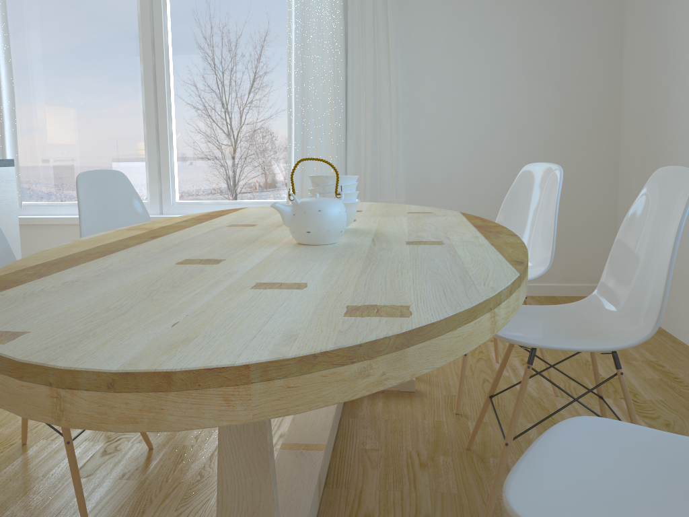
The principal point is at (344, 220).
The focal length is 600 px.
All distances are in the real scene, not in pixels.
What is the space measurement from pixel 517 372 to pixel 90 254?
188cm

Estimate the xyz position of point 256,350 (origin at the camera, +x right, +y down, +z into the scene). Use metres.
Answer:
(-0.10, 0.15, 0.67)

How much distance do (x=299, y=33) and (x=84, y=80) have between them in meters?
1.58

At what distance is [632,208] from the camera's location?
1.73 meters

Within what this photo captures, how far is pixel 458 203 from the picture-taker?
392 cm

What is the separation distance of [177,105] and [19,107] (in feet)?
3.80

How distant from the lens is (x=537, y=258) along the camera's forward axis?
7.65 feet

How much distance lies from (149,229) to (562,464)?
133 cm

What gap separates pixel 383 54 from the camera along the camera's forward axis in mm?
3803

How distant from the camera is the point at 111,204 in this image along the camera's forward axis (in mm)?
2509

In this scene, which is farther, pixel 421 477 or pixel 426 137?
pixel 426 137

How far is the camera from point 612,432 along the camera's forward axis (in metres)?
1.01

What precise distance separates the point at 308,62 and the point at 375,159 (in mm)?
752

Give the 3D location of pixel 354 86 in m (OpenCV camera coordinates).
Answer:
(0.06, -0.86, 3.83)

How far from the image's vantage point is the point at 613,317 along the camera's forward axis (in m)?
1.68

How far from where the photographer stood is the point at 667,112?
3.10 m

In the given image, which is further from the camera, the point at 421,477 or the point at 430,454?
the point at 430,454

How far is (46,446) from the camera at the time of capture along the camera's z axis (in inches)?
77.5

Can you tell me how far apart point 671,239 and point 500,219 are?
1127 mm

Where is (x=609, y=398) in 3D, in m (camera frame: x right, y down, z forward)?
(1.01, 0.68, 2.28)

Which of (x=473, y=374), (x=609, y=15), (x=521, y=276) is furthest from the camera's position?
(x=609, y=15)

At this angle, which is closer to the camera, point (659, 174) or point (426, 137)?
point (659, 174)

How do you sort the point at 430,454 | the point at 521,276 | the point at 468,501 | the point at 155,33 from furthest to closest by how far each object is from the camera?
1. the point at 155,33
2. the point at 430,454
3. the point at 468,501
4. the point at 521,276
